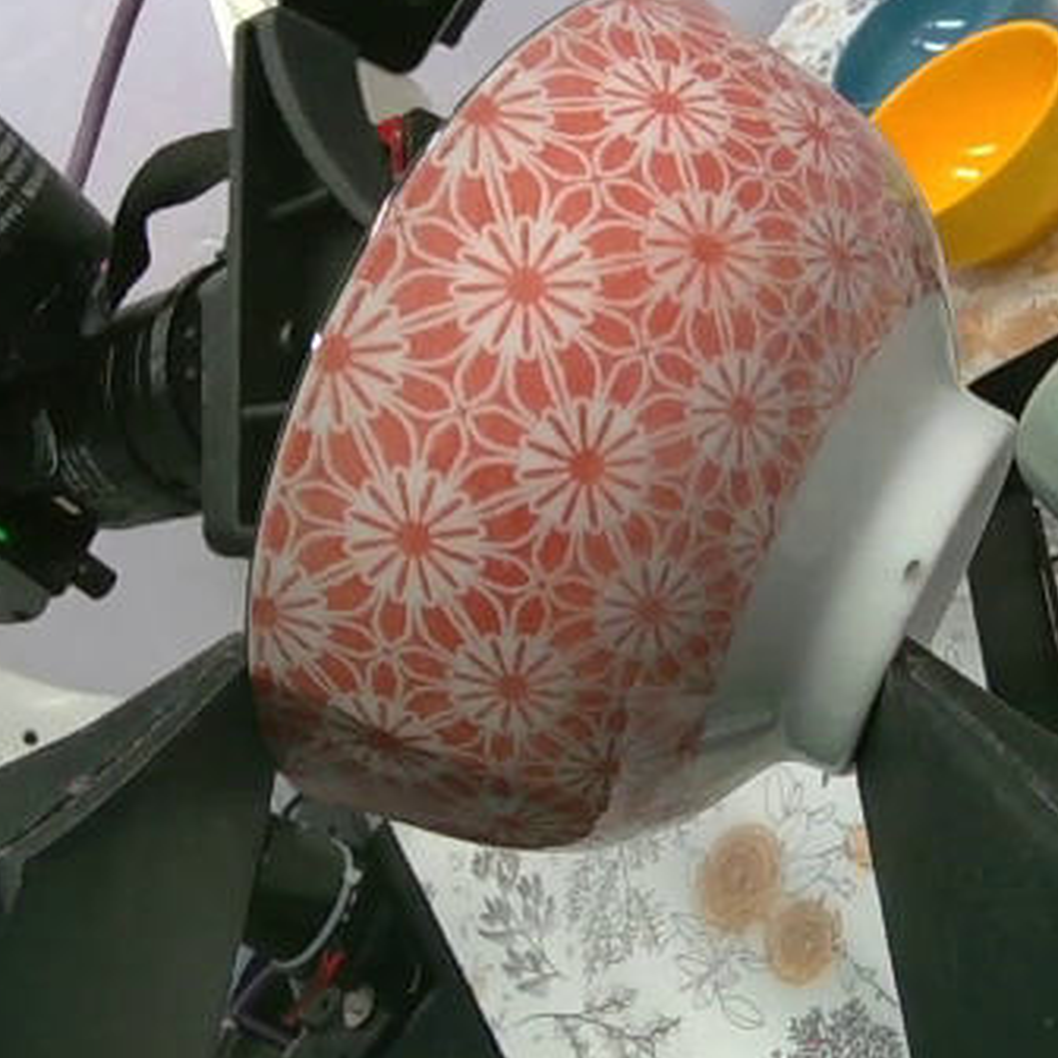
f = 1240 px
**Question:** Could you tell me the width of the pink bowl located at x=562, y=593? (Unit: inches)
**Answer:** 2.7 inches

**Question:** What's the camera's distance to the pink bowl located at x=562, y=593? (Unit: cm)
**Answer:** 11.7 centimeters

